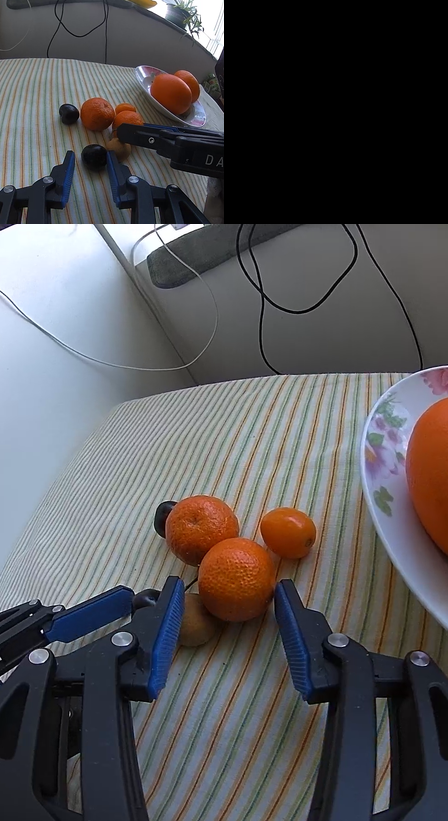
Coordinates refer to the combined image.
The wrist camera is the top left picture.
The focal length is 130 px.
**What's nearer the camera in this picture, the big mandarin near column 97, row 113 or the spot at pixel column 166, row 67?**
the big mandarin near column 97, row 113

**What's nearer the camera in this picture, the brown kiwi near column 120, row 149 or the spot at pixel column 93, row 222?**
the spot at pixel column 93, row 222

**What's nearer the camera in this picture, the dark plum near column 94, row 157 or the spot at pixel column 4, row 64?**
the dark plum near column 94, row 157

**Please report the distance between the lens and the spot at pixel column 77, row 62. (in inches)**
10.5 in

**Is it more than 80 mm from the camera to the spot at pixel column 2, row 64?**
yes

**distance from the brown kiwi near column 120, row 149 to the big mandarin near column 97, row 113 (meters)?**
0.044 m

